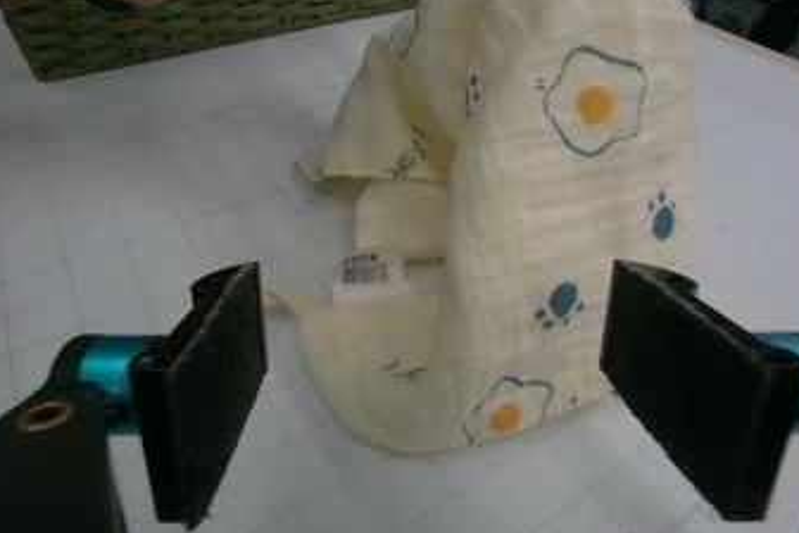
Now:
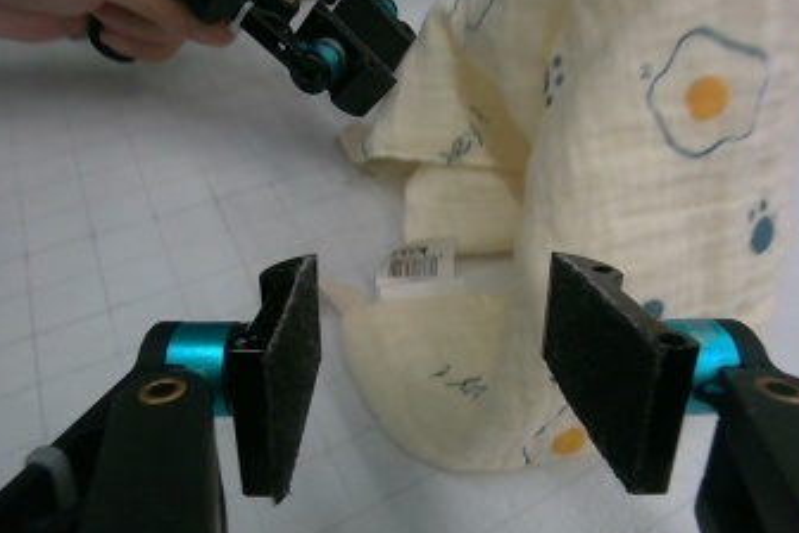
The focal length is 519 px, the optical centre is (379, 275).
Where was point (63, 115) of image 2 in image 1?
[36, 153]
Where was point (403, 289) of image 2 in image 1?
[355, 293]
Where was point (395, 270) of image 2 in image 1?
[349, 276]
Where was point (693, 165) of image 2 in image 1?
[589, 162]
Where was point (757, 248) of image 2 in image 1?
[660, 235]
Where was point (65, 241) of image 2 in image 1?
[39, 268]
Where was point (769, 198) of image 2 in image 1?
[665, 190]
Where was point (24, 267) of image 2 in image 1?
[1, 293]
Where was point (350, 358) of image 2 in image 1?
[308, 358]
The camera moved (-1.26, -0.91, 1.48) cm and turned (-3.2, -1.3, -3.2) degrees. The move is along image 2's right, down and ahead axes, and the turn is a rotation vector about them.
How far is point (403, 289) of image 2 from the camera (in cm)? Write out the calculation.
In image 1: (355, 293)
Lens distortion: small
Without the rotation = (355, 293) rotated by (3.2, 1.3, 3.2) degrees = (367, 263)
Shift in x = 367 - 403 = -36 px
Pixels from centre = 367 - 379 = -12 px
Depth = (focal length * move right - pixels from centre * move ahead) / shift = (519 * (-1.26) - (-12) * 1.48) / (-36) = (-653.94 - (-17.76)) / (-36) = -636.18 / (-36) = 17.7 cm
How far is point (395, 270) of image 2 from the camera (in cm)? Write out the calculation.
In image 1: (349, 276)
Lens distortion: small
Without the rotation = (349, 276) rotated by (3.2, 1.3, 3.2) degrees = (362, 246)
Shift in x = 362 - 395 = -33 px
Pixels from centre = 362 - 379 = -17 px
Depth = (focal length * move right - pixels from centre * move ahead) / shift = (519 * (-1.26) - (-17) * 1.48) / (-33) = (-653.94 - (-25.16)) / (-33) = -628.78 / (-33) = 19.1 cm
